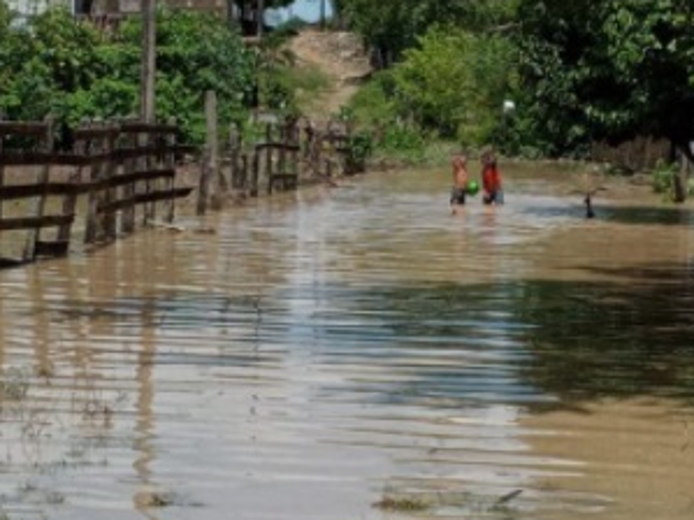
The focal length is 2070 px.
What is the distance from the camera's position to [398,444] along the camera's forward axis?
10.3 m

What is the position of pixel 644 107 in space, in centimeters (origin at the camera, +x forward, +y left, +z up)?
(3573, -512, 262)

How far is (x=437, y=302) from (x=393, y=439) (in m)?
8.23

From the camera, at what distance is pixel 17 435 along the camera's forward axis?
1029 centimetres

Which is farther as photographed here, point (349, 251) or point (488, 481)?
point (349, 251)

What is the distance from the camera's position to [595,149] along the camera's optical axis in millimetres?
72398

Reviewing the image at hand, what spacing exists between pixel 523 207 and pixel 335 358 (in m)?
29.0

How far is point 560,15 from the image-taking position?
725 inches

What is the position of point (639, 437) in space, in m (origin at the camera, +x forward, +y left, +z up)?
(10.69, -1.51, -0.92)

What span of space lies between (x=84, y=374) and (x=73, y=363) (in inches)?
24.8

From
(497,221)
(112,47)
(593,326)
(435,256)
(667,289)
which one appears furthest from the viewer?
(112,47)

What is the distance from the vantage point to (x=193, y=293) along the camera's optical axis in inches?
750

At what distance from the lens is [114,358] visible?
13.7 m

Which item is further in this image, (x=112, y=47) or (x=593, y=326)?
(x=112, y=47)

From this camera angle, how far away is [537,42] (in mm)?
37275

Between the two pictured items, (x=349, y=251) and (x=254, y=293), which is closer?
(x=254, y=293)

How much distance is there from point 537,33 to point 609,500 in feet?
93.2

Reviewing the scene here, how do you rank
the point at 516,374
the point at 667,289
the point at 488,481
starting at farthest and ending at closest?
the point at 667,289 → the point at 516,374 → the point at 488,481

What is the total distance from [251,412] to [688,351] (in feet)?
15.7

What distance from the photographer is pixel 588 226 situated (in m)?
34.9

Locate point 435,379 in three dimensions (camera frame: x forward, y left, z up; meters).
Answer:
(12.96, -0.55, -0.75)

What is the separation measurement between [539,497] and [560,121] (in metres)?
29.3

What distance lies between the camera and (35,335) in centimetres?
1514
